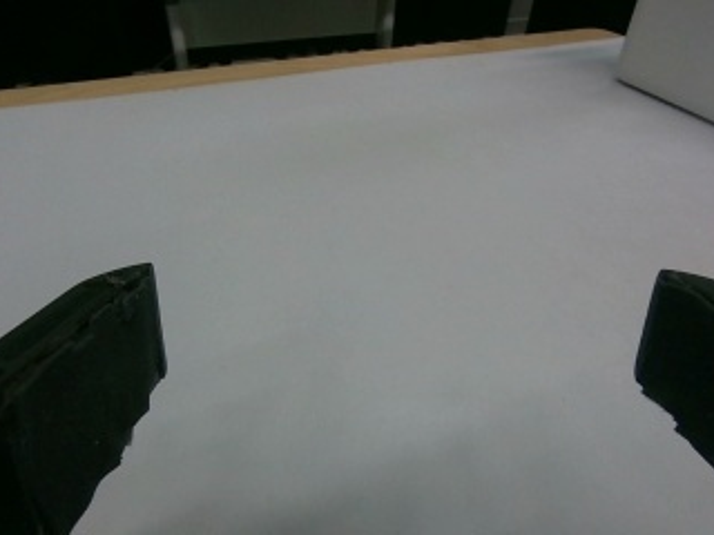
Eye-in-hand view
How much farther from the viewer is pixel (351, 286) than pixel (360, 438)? 0.058 metres
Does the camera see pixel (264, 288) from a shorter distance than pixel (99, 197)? yes
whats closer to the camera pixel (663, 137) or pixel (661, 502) pixel (661, 502)
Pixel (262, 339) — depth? 0.201 metres
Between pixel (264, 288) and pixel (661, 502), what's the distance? 0.172 metres
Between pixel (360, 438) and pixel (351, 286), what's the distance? 0.077 metres
